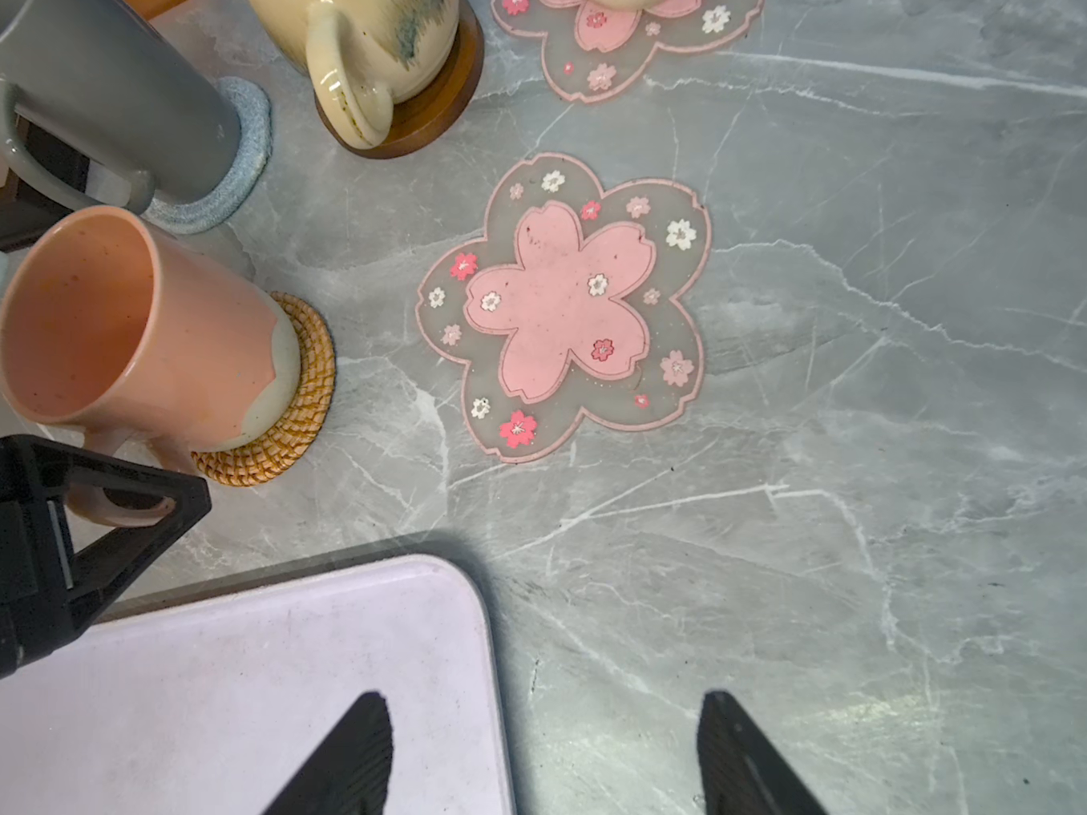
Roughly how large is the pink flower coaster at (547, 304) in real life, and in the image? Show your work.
True span ≈ 14.6 cm
Edge pixels: (553, 450), (570, 158)
Span in the image = √((570 − 553)² + (450 − 158)²) = 292 px
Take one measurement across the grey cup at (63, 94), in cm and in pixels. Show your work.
True span ≈ 9.6 cm
Edge pixels: (5, 154), (139, 16)
Span in the image = √((139 − 5)² + (154 − 16)²) = 192 px
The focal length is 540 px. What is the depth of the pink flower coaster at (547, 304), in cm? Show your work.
Depth = focal length × true span ÷ span in the image = 540 × 14.6 ÷ 292 = 27.0 cm
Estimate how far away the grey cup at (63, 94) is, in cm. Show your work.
Depth = focal length × true span ÷ span in the image = 540 × 9.6 ÷ 192 = 27.0 cm
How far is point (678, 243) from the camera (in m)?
0.262
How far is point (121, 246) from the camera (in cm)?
24.6
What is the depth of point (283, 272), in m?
0.329
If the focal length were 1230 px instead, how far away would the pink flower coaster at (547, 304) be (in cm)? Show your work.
Depth = focal length × true span ÷ span in the image = 1230 × 14.6 ÷ 292 = 61.5 cm
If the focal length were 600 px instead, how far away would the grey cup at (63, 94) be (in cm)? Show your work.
Depth = focal length × true span ÷ span in the image = 600 × 9.6 ÷ 192 = 30.0 cm
